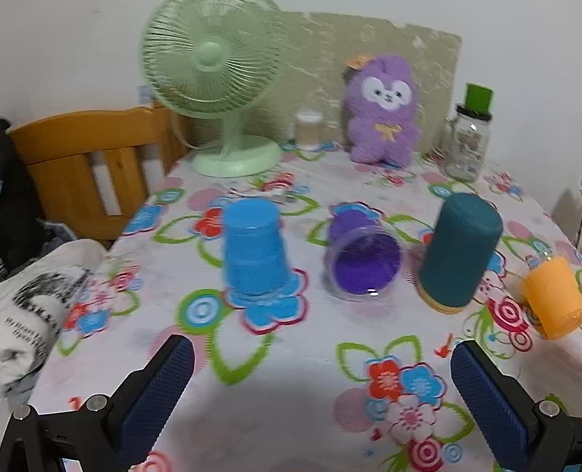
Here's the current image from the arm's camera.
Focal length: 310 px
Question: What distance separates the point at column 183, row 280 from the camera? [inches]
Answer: Maybe 13 in.

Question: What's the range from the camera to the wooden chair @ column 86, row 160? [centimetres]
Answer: Its depth is about 66 cm.

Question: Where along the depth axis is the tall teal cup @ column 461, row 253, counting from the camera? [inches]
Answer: 9 in from the camera.

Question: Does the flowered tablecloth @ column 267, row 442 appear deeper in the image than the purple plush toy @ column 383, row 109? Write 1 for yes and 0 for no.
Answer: 0

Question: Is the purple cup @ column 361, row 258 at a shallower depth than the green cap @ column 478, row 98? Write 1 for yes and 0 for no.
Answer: 1

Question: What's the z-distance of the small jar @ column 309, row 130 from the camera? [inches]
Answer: I'd say 23 in.

